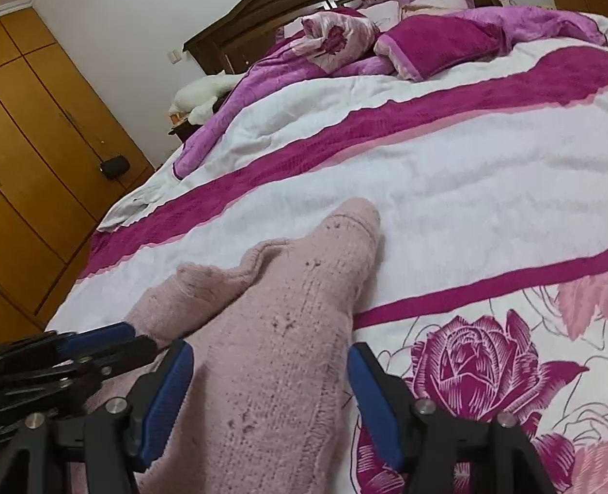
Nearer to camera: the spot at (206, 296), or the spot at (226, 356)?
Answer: the spot at (226, 356)
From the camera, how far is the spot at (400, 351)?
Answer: 14.6 centimeters
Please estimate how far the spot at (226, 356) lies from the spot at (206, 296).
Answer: 6.3 centimeters
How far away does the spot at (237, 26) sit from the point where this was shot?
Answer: 143.3 centimeters
